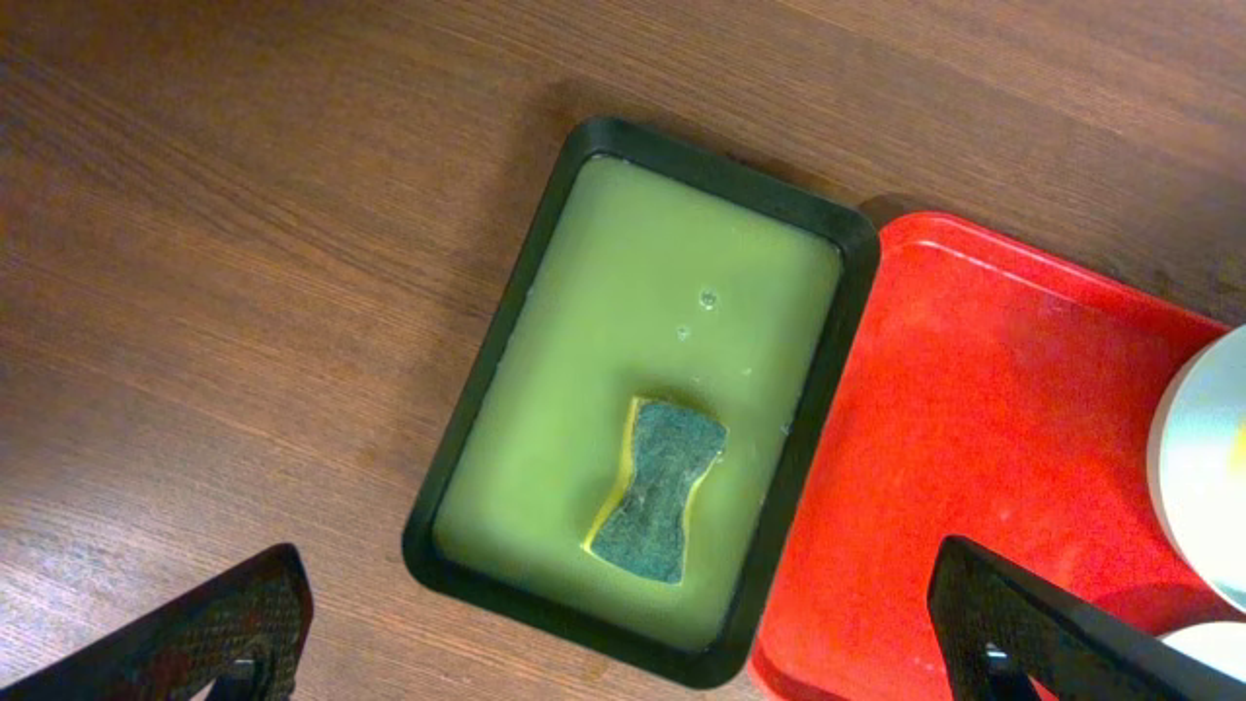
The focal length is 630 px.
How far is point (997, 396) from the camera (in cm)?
38.7
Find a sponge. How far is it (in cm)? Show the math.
Location: (672, 437)
Edges: (630, 571), (682, 407)
Span in pixels = √((682 − 630)² + (571 − 407)²) = 172 px
Actual span ≈ 9.5 cm
Depth = focal length × actual span ÷ span in pixels = 630 × 9.5 ÷ 172 = 34.8 cm
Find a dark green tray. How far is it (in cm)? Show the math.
Location: (604, 137)
Edges: (559, 635), (738, 164)
Span in pixels = √((738 − 559)² + (635 − 164)²) = 504 px
Actual span ≈ 28.0 cm
Depth = focal length × actual span ÷ span in pixels = 630 × 28.0 ÷ 504 = 35.0 cm
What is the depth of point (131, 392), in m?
0.353
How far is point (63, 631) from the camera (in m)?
0.335
